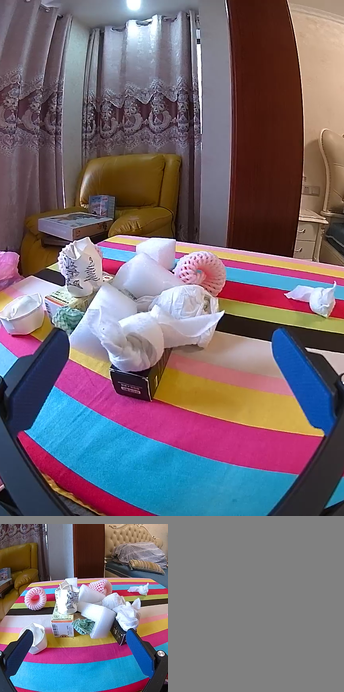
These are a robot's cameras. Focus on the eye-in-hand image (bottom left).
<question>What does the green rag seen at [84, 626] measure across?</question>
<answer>I'd say 4.3 centimeters.</answer>
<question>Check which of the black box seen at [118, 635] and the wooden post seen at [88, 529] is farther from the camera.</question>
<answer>The wooden post, I'd say.</answer>
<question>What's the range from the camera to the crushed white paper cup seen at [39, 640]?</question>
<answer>20.9 centimeters or so.</answer>
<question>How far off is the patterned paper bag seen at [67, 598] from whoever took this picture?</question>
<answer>Roughly 22.4 centimeters.</answer>
